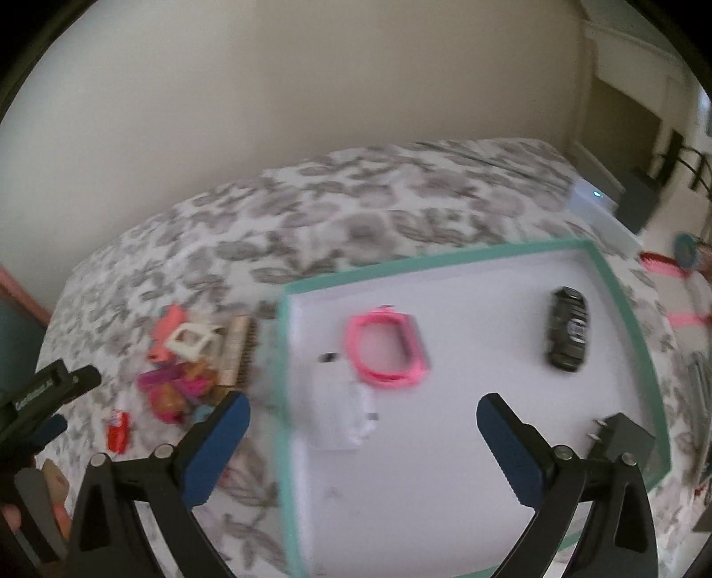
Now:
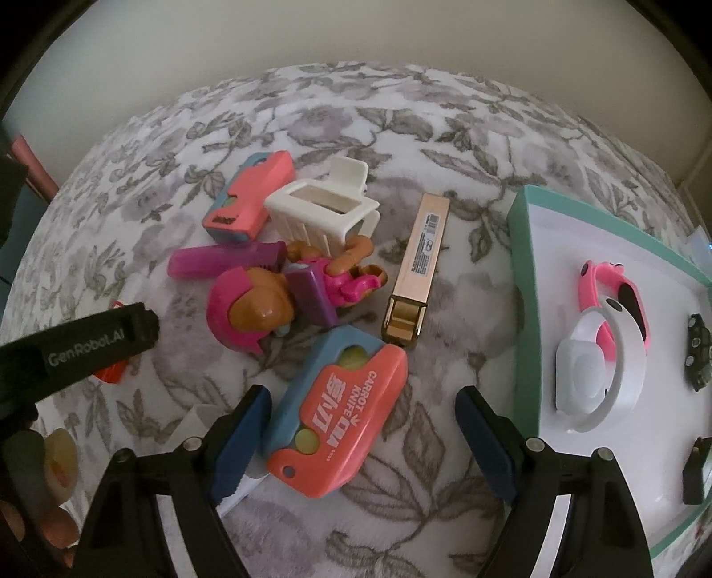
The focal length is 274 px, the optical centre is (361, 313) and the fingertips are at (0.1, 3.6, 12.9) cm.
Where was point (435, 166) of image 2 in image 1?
[254, 283]
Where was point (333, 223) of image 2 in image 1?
[189, 354]
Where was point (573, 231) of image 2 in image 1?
[343, 295]
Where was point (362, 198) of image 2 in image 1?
[206, 331]
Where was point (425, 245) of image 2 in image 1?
[230, 352]
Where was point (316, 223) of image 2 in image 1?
[183, 355]
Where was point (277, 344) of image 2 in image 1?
[187, 417]
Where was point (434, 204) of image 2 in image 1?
[238, 323]
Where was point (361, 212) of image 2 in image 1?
[203, 342]
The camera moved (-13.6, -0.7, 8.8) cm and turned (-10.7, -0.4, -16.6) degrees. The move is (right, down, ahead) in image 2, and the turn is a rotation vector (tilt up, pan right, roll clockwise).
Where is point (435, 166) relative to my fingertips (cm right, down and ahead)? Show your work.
Same point in image 1: (254, 283)
Lens distortion: too large to triangulate
Estimated depth ≈ 16.5 cm
Right of the camera ≈ 5.1 cm
Down from the camera ≈ -10.2 cm
From the fingertips = (right, down, depth) - fingertips = (5.1, -10.2, 16.5) - (0.1, 3.6, 12.9) = (5.0, -13.8, 3.6) cm
Between the fingers? no
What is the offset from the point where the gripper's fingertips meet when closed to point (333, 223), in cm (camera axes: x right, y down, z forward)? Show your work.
Same point in image 1: (189, 354)
Lens distortion: too large to triangulate
Estimated depth ≈ 11.6 cm
Right of the camera ≈ -1.2 cm
Down from the camera ≈ -4.0 cm
From the fingertips = (right, down, depth) - fingertips = (-1.2, -4.0, 11.6) - (0.1, 3.6, 12.9) = (-1.3, -7.6, -1.3) cm
Between the fingers? no
